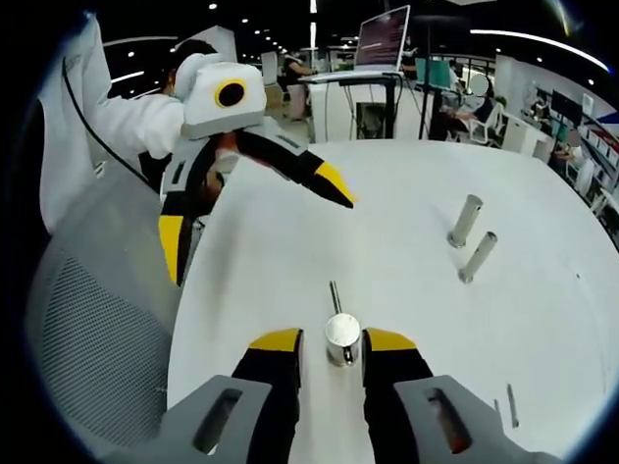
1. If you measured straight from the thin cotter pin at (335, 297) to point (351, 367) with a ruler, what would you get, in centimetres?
6.4 centimetres
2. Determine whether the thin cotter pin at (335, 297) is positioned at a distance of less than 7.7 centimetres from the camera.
nope
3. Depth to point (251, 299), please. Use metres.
0.191 metres
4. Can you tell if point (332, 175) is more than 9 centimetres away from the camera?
yep
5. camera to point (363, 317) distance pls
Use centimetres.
16.5 centimetres
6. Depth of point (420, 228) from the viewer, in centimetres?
23.2 centimetres
